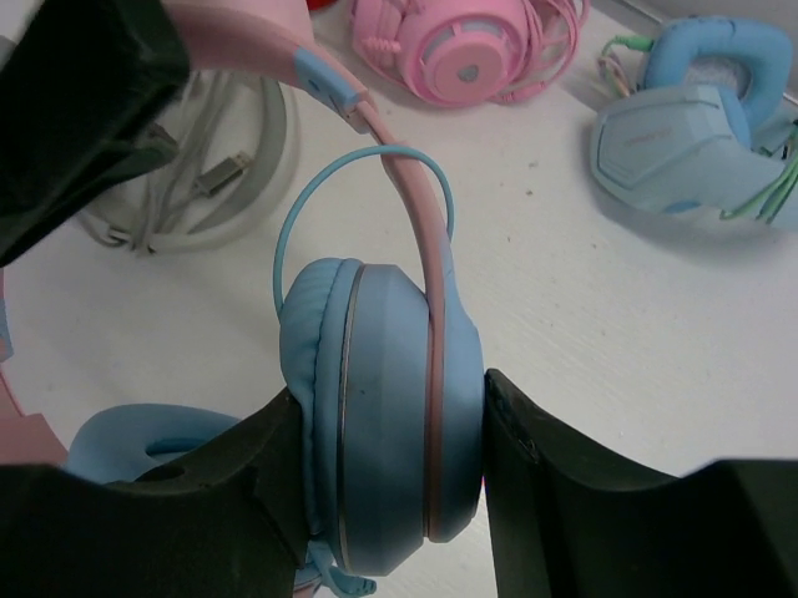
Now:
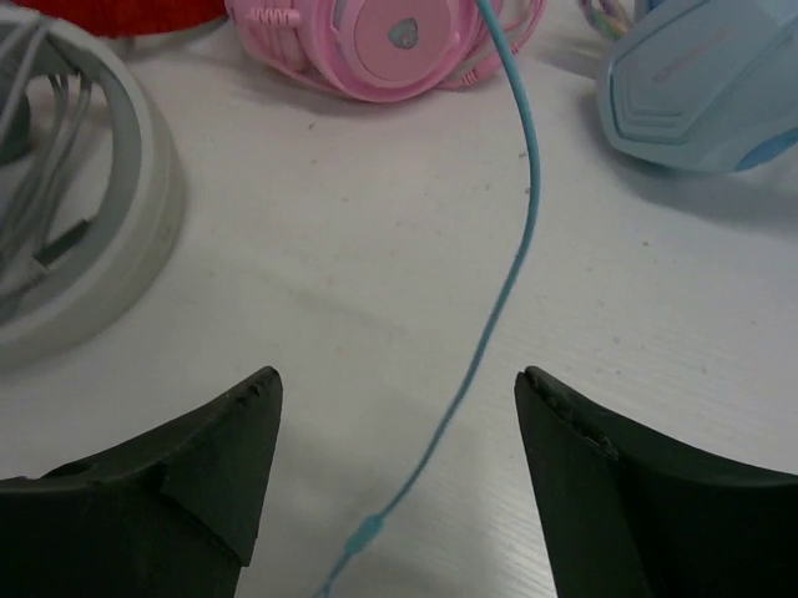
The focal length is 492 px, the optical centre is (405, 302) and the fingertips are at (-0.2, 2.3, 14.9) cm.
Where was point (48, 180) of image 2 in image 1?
[208, 125]
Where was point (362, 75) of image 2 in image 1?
[433, 91]
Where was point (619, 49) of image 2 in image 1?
[612, 109]
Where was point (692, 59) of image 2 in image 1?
[647, 141]
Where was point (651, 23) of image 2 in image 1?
[634, 102]
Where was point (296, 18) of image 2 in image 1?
[397, 48]
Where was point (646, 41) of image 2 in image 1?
[627, 115]
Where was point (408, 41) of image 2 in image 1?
[470, 78]
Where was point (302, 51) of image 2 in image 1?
[394, 64]
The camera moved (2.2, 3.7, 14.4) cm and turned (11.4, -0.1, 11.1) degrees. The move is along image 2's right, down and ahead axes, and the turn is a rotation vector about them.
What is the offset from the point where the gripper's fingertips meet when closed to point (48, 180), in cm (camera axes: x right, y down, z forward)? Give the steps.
In image 1: (208, 125)
Lens distortion: small
With the camera's turn undone = (208, 125) rotated by (-11.4, 0.1, -11.1) degrees = (197, 268)
Disparity in x = 197 - 48 = 149 px
Pixels from centre = 197 - 405 = -208 px
Depth = (focal length × move right - pixels from centre × move ahead) / disparity = (492 × 2.2 - (-208) × 14.4) / 149 = (1082.4 - (-2995.2)) / 149 = 4077.6 / 149 = 27.4 cm
Right of the camera ≈ -20.2 cm
Down from the camera ≈ -6.9 cm
From the fingertips = (right, down, depth) - fingertips = (-20.2, -6.9, 27.4) - (-0.2, 2.3, 14.9) = (-20.0, -9.2, 12.5) cm
Between the fingers? no
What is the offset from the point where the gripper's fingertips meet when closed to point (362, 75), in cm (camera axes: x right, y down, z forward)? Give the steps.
In image 1: (433, 91)
Lens distortion: small
With the camera's turn undone = (433, 91) rotated by (-11.4, 0.1, -11.1) degrees = (403, 197)
Disparity in y = 197 - 75 = 122 px
Pixels from centre = 197 - 302 = -105 px
Depth = (focal length × move down - pixels from centre × move ahead) / disparity = (492 × 3.7 - (-105) × 14.4) / 122 = (1820.4 - (-1512)) / 122 = 3332.4 / 122 = 27.3 cm
Right of the camera = (x - centre x) × depth / focal length = (362 - 405) × 27.3 / 492 = -2.4 cm
Down from the camera = (y - centre y) × depth / focal length = (75 - 302) × 27.3 / 492 = -12.6 cm
From the fingertips = (right, down, depth) - fingertips = (-2.4, -12.6, 27.3) - (-0.2, 2.3, 14.9) = (-2.2, -14.9, 12.4) cm
Between the fingers? no
